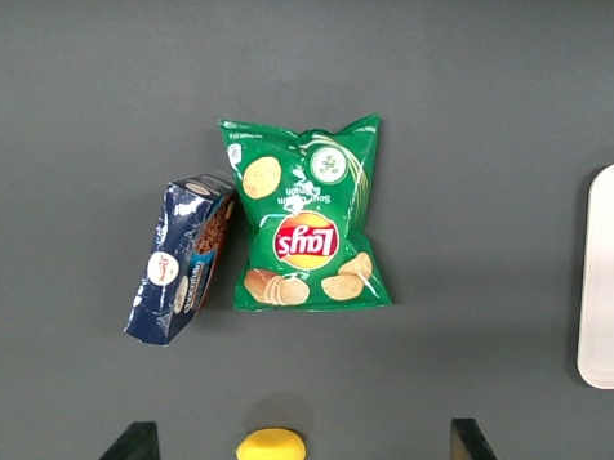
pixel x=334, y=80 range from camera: 20.5 in
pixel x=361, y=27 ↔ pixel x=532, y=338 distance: 15.2 in
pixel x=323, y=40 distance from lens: 20.3 in
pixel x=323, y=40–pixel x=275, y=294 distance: 10.2 in
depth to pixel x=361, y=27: 20.1 in
